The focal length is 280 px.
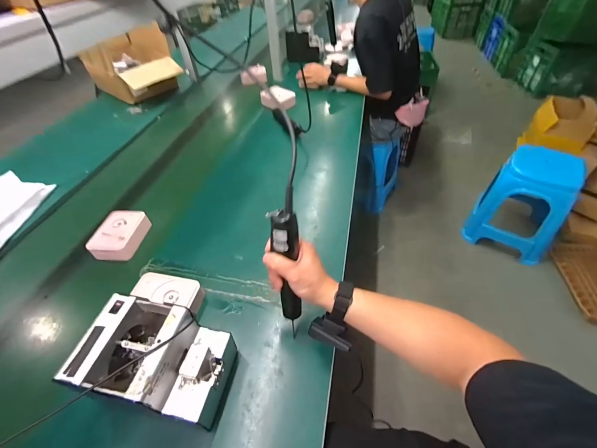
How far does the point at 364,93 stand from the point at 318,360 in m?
1.063

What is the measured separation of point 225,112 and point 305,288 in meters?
1.465

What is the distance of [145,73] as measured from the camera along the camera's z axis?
46.57 inches

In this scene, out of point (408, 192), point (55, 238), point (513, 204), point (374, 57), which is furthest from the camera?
point (408, 192)

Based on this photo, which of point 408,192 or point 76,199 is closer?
point 76,199

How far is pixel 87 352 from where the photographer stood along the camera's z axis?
375mm

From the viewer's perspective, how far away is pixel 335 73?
1.201 metres

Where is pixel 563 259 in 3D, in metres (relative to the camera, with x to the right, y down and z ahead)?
(1.294, 0.172, 1.378)

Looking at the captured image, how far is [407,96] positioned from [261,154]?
30.23 inches

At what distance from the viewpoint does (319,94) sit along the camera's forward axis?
1296 mm

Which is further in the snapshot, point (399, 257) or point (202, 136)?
point (399, 257)

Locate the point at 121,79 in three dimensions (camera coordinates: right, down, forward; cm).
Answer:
(-75.0, -61.2, 119.9)

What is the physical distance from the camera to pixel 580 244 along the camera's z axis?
136.4 cm

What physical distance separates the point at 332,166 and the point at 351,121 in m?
0.214

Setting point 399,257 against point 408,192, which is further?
point 408,192

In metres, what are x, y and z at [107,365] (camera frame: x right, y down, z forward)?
(-0.262, 0.194, 0.386)

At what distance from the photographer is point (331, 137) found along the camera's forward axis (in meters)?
1.302

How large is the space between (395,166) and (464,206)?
90.5 cm

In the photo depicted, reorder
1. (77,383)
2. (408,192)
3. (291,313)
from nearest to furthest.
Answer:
1. (77,383)
2. (291,313)
3. (408,192)

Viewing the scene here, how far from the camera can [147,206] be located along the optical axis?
2.502 feet

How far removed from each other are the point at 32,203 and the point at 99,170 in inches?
10.46

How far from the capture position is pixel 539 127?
1703mm

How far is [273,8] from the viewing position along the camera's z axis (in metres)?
1.138
